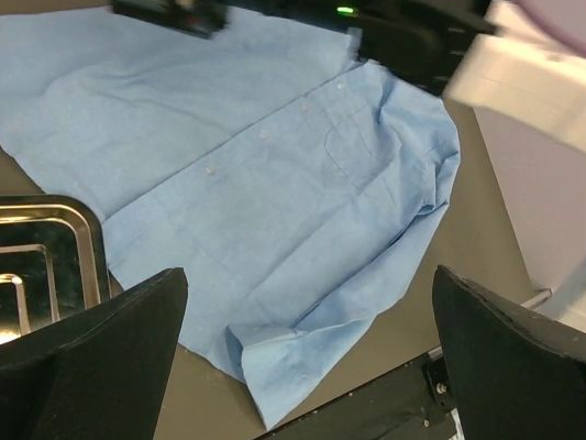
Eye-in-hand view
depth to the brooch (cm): No brooch visible
distance camera to the tray (cm): 38.1
